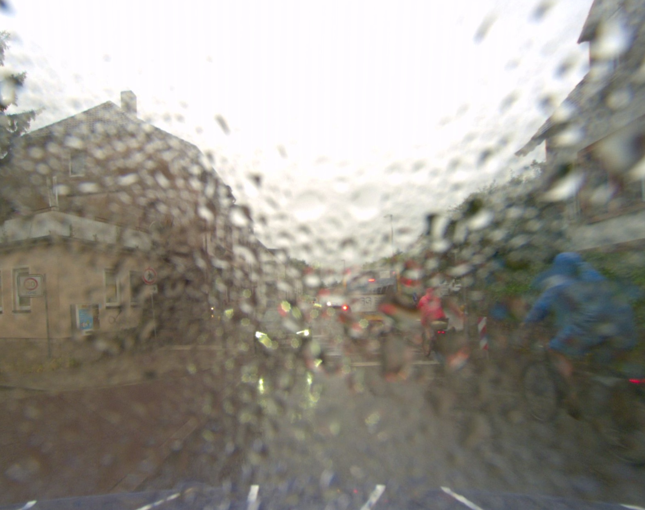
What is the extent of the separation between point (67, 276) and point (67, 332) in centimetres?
176

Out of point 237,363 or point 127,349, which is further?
point 127,349

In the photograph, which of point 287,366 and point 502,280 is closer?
point 287,366

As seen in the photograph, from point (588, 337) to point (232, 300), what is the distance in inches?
792

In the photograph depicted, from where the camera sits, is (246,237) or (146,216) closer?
(146,216)

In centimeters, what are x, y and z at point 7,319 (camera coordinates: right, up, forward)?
(-1033, -201, 1035)

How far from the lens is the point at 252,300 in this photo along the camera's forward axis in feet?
91.9

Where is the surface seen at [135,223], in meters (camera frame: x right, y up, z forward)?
(-8.55, 1.48, 15.88)

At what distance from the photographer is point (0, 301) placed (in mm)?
10530

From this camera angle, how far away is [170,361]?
1068cm

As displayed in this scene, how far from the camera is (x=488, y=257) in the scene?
1299 cm

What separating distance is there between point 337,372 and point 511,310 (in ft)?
16.5

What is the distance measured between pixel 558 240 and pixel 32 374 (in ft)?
54.1

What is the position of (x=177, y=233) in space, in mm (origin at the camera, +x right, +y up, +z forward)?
(-6539, 980, 15853)

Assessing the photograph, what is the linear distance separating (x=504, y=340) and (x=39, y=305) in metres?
13.9

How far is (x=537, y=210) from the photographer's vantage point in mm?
13498

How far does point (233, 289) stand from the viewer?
22035mm

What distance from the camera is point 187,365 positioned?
10099mm

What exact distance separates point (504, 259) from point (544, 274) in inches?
54.0

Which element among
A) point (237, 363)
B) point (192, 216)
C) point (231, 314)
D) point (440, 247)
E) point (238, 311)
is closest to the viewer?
point (237, 363)

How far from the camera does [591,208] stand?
1200cm

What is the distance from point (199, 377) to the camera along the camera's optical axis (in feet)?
28.2

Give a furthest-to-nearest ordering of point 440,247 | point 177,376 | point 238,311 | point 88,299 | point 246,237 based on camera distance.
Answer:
point 246,237 → point 238,311 → point 440,247 → point 88,299 → point 177,376
